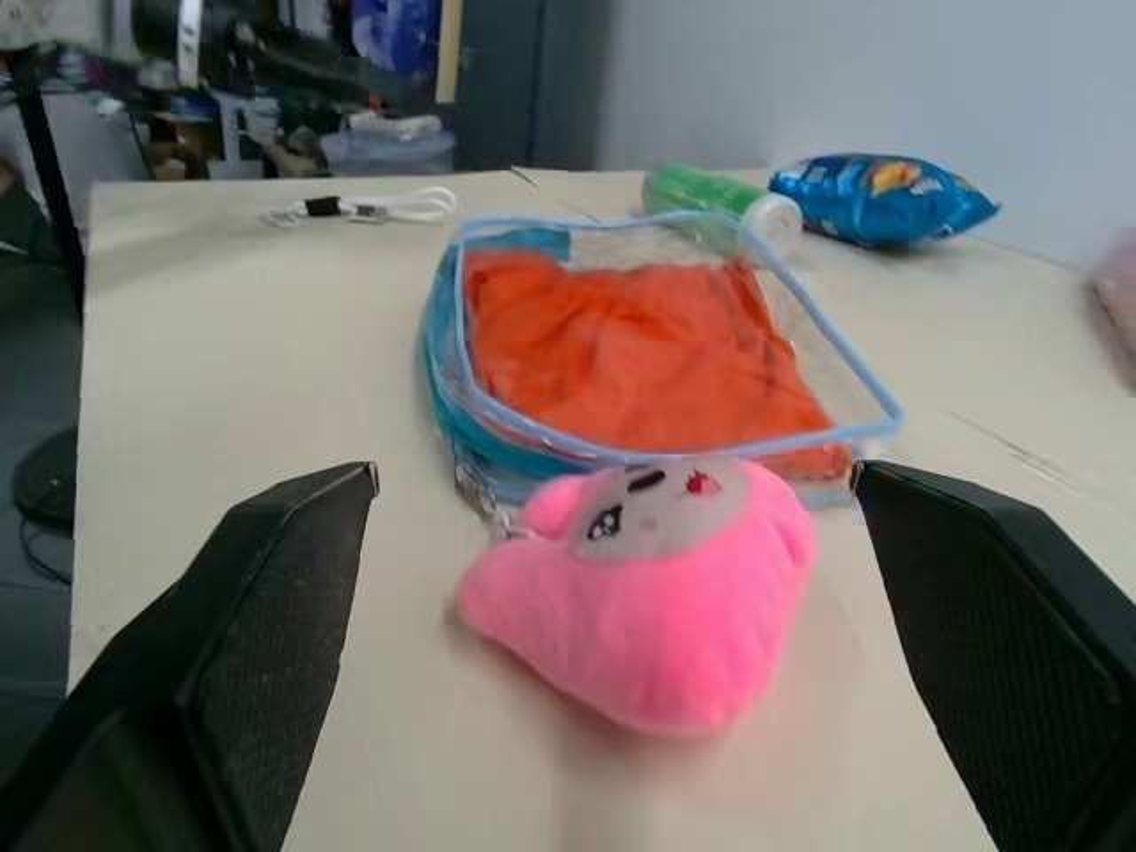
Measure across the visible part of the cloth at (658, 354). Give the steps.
Physical size: about 16.0 cm
Edges: (471, 346), (794, 360)
Size in pixels = sqrt((794 - 471)^2 + (360 - 346)^2) = 323 px
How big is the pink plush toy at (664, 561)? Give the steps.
Physical size: about 8.1 cm
Edges: (571, 695), (736, 459)
Size in pixels = sqrt((736 - 571)^2 + (695 - 459)^2) = 288 px
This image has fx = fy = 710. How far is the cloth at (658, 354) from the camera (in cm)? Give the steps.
Depth = focal length * physical size / size in pixels = 710 * 16.0 / 323 = 35.2 cm
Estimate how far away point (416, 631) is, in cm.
21.4
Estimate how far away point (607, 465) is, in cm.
26.5
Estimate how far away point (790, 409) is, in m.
0.316
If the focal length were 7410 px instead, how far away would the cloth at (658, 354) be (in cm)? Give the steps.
Depth = focal length * physical size / size in pixels = 7410 * 16.0 / 323 = 367.1 cm
